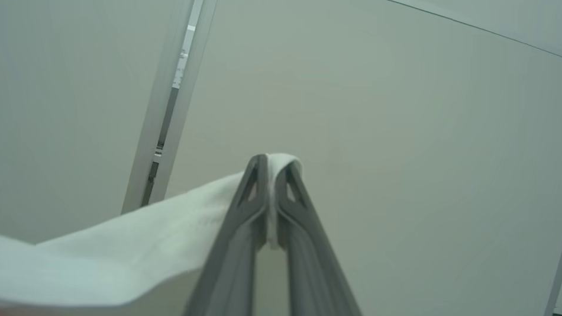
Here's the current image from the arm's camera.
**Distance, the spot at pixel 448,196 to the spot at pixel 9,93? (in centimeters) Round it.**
102 centimeters

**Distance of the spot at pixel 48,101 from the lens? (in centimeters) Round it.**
60 centimeters

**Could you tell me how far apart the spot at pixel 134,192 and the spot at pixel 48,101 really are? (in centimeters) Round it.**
28 centimeters

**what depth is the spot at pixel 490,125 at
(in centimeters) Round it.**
67 centimeters

